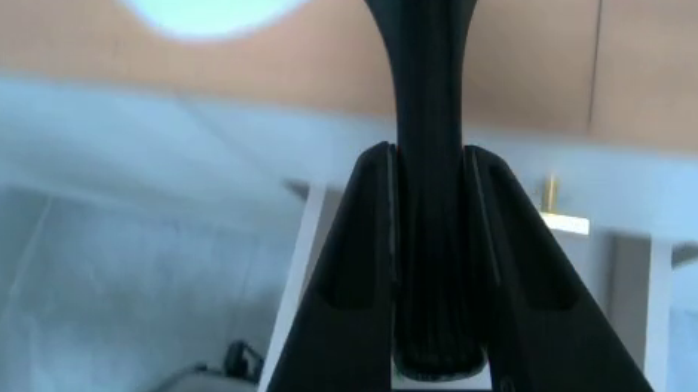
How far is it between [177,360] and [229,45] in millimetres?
1020

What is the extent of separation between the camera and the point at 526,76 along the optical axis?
0.805 ft

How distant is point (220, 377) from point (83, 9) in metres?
0.929

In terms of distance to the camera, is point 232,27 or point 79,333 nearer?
point 232,27

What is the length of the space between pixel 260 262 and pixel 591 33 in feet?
3.267

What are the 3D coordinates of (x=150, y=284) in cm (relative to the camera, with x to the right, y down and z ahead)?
(-47.4, 21.2, 122.8)

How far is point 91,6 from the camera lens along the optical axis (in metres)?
0.326

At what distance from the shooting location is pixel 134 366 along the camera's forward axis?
1174mm

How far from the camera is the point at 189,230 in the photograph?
1.238m

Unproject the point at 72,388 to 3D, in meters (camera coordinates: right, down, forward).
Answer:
(-0.638, 0.445, 1.203)

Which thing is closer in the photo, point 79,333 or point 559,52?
point 559,52

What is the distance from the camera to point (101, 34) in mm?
315

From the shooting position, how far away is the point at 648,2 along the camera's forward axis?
0.243 m

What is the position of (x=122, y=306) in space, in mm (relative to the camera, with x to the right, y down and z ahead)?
(-540, 265, 1230)

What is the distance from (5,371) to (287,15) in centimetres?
135.4

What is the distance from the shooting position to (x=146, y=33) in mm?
307

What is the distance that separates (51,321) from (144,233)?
11.92 inches

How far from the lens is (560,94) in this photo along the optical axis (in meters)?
0.243

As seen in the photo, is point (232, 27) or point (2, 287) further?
point (2, 287)

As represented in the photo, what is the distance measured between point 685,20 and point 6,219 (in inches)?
53.60

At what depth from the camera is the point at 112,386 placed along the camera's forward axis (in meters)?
1.175
